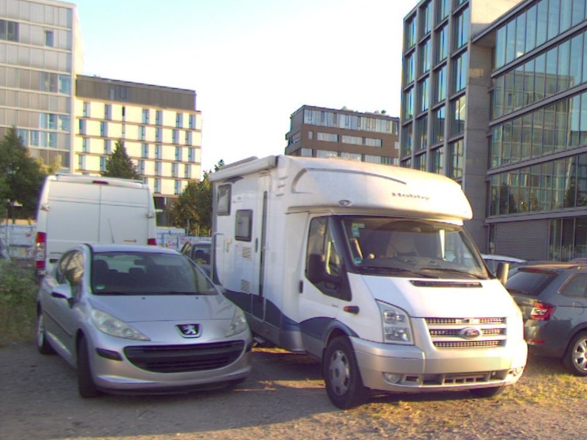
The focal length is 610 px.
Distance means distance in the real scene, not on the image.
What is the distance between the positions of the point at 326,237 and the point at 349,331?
4.74ft

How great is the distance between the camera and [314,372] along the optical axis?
738 cm

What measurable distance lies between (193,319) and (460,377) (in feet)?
8.91

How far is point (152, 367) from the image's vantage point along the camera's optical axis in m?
6.03

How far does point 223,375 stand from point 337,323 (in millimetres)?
1376

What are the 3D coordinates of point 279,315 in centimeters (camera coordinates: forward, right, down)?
(732, -15, 110)

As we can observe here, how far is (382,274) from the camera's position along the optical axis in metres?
5.85

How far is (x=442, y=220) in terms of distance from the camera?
701 centimetres

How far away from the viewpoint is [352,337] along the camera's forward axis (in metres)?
5.78

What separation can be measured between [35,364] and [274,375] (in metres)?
2.81

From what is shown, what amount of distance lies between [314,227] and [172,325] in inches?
78.7

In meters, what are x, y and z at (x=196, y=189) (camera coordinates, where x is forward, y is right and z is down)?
(69.03, -10.22, -3.05)

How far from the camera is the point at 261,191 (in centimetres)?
814

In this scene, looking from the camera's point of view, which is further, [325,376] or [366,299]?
[325,376]

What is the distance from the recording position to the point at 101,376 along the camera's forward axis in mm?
5827

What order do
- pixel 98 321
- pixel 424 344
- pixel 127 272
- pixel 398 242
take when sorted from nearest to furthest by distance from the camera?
pixel 424 344 → pixel 98 321 → pixel 398 242 → pixel 127 272

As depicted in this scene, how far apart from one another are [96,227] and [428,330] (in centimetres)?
799

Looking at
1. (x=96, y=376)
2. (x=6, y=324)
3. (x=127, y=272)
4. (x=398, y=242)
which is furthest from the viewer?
(x=6, y=324)

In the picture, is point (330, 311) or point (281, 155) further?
point (281, 155)

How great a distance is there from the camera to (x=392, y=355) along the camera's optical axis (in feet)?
17.7

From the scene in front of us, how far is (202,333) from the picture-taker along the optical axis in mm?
6139

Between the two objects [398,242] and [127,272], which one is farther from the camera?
[127,272]

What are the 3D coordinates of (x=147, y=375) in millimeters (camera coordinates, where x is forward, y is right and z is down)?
(5940, -1360, 1421)
